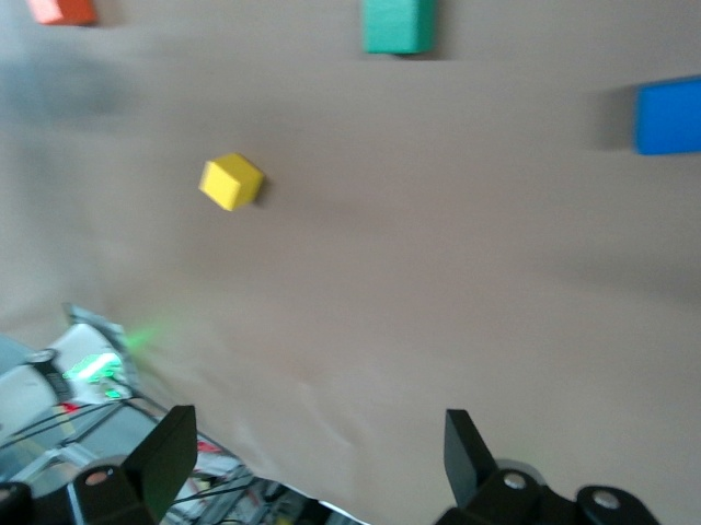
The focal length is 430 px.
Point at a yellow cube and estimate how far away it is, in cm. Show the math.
Position in the image: (232, 179)
Opposite edges: (209, 162), (252, 198)
Span in the image = √((252 - 209)² + (198 - 162)²) = 56 px
Physical span ≈ 7.2 cm
Depth = focal length × physical span / span in the image = 430 × 7.2 / 56 = 55.3 cm
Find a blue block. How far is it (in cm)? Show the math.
Position in the image: (668, 126)
Opposite edges: (668, 81), (668, 153)
Span in the image = 153 - 81 = 72 px
Physical span ≈ 5.1 cm
Depth = focal length × physical span / span in the image = 430 × 5.1 / 72 = 30.5 cm
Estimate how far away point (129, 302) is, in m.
0.867
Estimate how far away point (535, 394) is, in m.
0.516
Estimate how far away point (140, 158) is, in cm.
66.0
